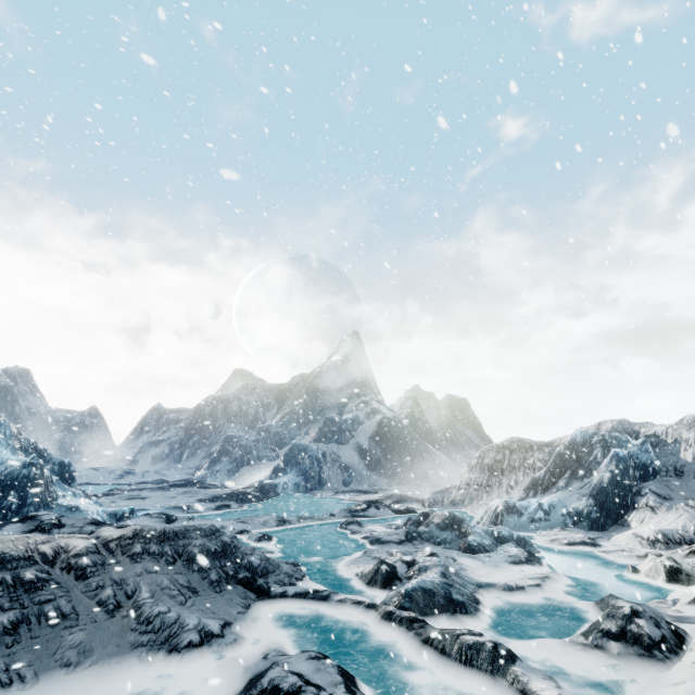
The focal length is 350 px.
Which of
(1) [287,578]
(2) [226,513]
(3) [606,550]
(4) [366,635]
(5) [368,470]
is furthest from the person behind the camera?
(5) [368,470]

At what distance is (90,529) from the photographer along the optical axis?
522 inches

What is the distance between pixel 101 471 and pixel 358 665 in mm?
71463

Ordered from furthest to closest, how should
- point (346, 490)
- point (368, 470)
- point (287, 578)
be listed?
point (368, 470), point (346, 490), point (287, 578)

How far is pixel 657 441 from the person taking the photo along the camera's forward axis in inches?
798

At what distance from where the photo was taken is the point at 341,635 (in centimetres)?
693

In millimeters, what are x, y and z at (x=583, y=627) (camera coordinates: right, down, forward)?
(4771, 5649, 7020)

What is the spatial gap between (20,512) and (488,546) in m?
19.4

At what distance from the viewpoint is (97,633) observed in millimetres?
5957

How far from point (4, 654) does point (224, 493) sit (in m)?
25.3

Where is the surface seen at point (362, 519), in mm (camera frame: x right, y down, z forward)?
(860, 10092, 20375)

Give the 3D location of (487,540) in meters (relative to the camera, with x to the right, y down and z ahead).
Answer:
(5.12, 7.08, 12.76)

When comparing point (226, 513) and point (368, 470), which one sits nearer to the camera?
point (226, 513)

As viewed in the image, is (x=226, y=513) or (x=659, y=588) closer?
(x=659, y=588)

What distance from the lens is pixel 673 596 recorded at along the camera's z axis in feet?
27.6

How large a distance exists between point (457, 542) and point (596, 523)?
26.5 ft

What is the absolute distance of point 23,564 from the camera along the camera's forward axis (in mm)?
6703

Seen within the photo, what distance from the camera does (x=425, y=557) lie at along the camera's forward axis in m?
10.5

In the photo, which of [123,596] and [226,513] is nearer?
[123,596]

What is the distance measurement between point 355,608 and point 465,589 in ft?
8.61

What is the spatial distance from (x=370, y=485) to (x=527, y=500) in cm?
2570

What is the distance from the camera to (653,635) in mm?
5906

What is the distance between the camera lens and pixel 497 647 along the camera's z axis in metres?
5.45
